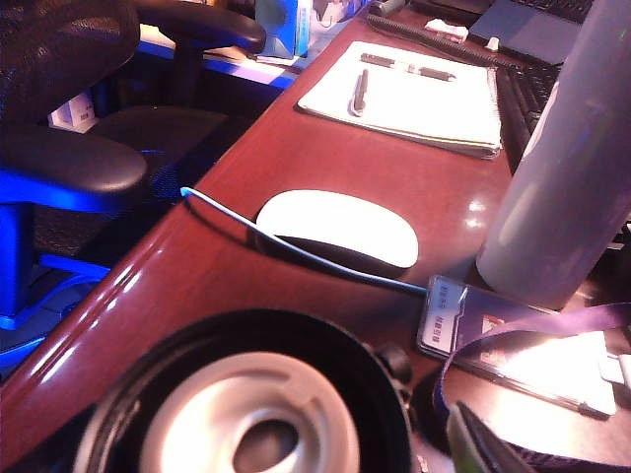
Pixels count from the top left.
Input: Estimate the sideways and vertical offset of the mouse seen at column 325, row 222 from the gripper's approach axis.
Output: 8 millimeters to the right / 75 millimeters down
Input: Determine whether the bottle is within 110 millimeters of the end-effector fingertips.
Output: No
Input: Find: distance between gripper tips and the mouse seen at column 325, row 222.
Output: About 224 millimeters
